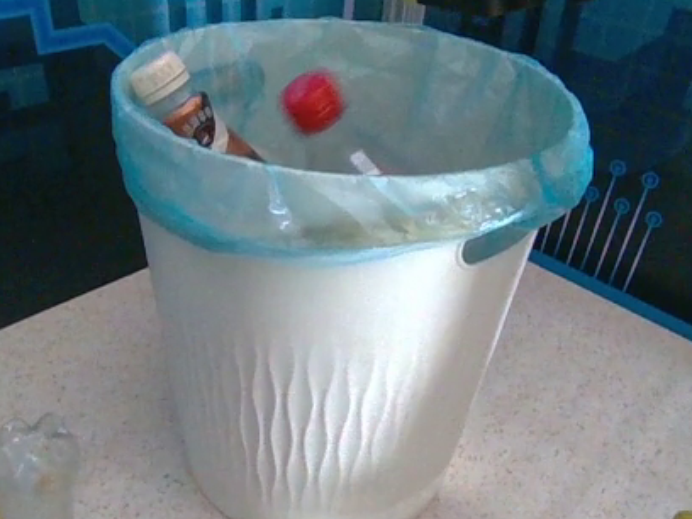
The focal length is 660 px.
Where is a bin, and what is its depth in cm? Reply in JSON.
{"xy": [340, 389], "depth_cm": 35.9}
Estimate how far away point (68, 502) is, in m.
0.454
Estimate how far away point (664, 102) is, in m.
0.656
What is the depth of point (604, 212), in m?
0.749
